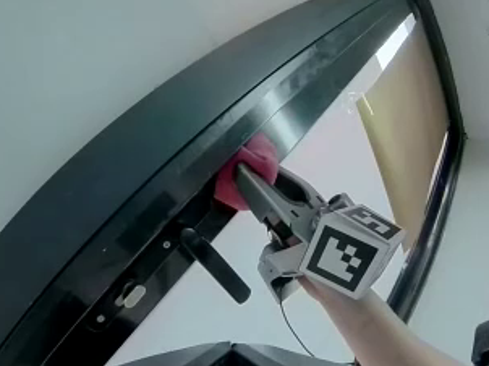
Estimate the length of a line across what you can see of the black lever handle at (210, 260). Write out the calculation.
Real size ≈ 11.5 cm
Opposite edges: (180, 233), (250, 296)
Size in the image = √((250 − 180)² + (296 − 233)²) = 94 px
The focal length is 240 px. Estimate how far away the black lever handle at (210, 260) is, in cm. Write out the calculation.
Distance from the camera = focal length × real size / size in the image = 240 × 11.5 / 94 = 29.4 cm
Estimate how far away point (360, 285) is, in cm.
22.9
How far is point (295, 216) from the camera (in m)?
0.280
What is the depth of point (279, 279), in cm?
29.6
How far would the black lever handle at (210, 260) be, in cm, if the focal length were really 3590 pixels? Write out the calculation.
Distance from the camera = focal length × real size / size in the image = 3590 × 11.5 / 94 = 439.2 cm
